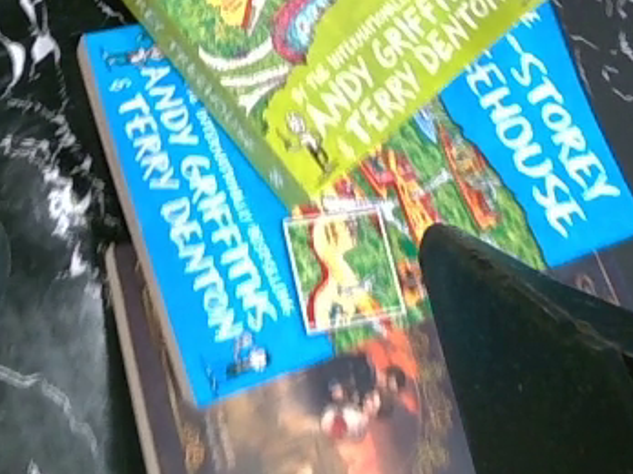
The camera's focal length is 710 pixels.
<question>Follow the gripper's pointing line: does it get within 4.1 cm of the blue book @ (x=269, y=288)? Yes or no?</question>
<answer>no</answer>
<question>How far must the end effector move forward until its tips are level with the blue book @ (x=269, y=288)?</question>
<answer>1.4 in</answer>
